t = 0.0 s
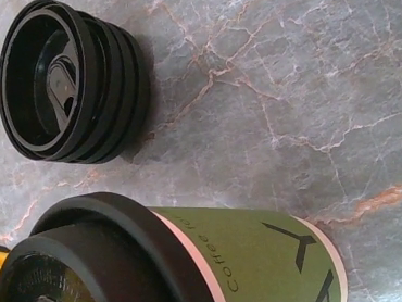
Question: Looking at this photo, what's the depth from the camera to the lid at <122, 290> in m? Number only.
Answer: 0.089

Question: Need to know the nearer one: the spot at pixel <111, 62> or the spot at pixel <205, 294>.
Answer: spot at pixel <205, 294>

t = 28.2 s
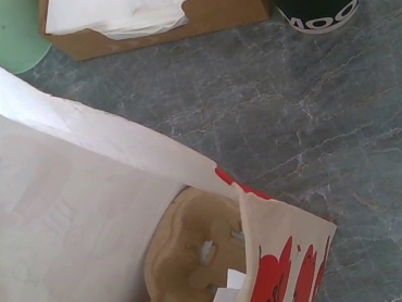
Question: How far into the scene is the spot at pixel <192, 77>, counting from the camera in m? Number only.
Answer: 0.393

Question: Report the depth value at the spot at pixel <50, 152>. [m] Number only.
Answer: 0.205

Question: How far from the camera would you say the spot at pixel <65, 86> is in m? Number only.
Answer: 0.446

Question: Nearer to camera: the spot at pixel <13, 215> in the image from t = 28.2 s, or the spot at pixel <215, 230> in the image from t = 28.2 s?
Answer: spot at pixel <13, 215> in the image from t = 28.2 s

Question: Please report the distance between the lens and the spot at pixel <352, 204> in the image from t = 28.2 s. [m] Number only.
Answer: 0.321

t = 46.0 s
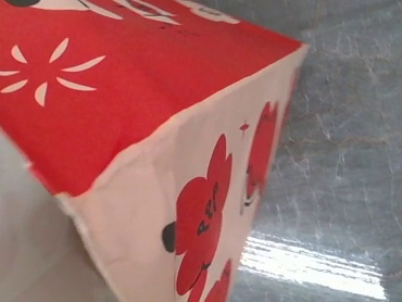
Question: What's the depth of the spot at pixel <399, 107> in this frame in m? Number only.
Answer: 0.293

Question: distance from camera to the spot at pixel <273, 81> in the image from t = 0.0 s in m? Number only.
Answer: 0.208

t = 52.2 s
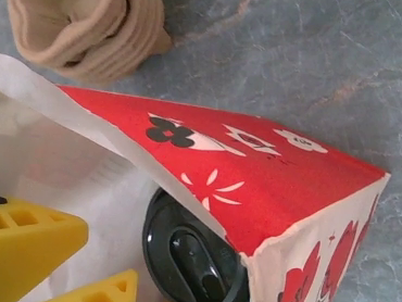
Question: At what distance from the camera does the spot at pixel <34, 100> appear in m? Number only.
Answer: 0.128

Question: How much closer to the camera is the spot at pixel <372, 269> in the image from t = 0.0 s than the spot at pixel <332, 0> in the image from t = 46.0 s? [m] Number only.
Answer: 0.117

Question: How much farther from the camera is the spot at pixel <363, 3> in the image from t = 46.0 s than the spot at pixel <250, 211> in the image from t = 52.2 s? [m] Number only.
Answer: 0.173

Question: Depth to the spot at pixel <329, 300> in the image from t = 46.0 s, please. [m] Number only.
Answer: 0.326

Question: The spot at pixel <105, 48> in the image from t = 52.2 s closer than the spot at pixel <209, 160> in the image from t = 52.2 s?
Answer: No.

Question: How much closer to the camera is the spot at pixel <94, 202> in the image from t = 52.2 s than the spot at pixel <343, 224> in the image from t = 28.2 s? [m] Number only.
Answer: 0.084

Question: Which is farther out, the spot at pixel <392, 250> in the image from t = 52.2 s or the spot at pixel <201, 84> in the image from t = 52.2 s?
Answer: spot at pixel <201, 84> in the image from t = 52.2 s

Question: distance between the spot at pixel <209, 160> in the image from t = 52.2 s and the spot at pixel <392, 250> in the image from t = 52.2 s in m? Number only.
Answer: 0.228

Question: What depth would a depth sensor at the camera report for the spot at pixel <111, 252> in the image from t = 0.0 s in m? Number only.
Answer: 0.096

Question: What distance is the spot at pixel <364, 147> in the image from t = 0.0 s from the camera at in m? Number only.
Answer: 0.179

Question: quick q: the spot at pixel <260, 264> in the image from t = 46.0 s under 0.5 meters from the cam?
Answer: Yes.

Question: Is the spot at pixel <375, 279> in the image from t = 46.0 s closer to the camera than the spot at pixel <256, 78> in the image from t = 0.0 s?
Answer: No.

